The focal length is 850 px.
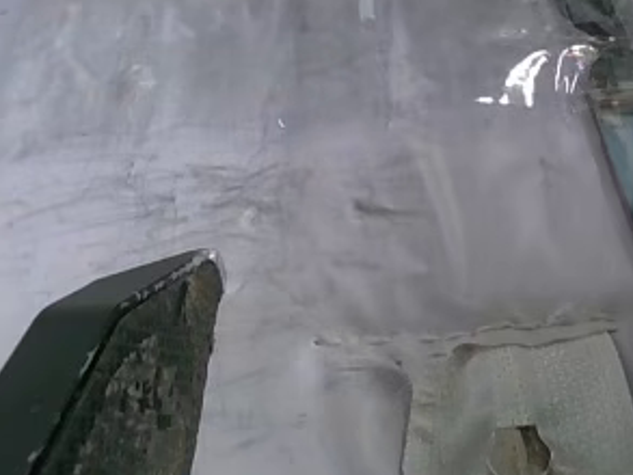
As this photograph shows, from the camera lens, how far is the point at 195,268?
0.328 feet

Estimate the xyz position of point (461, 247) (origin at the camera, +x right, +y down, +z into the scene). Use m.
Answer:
(0.019, 0.001, 0.112)

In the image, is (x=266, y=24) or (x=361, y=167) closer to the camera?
(x=361, y=167)

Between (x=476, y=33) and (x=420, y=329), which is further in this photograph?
(x=476, y=33)

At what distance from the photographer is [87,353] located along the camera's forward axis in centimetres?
7.2

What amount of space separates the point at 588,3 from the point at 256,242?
7.0 cm

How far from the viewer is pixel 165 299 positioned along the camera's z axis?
0.088m

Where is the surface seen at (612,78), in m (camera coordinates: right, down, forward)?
(0.045, -0.024, 0.126)

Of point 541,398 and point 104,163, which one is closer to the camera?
point 541,398

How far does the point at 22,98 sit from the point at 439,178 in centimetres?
6.9

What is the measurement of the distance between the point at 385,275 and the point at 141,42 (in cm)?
6.5

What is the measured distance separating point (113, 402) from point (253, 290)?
4.2 centimetres

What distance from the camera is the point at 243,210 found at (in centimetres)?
12.1

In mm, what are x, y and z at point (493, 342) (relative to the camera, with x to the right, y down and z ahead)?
(21, 13, 103)

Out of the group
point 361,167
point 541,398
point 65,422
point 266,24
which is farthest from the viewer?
point 266,24

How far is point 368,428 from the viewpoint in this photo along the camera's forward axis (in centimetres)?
9.9

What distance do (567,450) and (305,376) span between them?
32 mm

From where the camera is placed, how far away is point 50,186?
13.0 cm

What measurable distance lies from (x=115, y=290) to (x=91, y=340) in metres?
0.014

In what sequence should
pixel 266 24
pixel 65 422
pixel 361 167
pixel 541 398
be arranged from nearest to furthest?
pixel 65 422 < pixel 541 398 < pixel 361 167 < pixel 266 24

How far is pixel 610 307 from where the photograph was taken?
0.338ft

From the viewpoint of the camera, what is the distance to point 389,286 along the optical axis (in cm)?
11.0

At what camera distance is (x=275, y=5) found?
14.8 centimetres
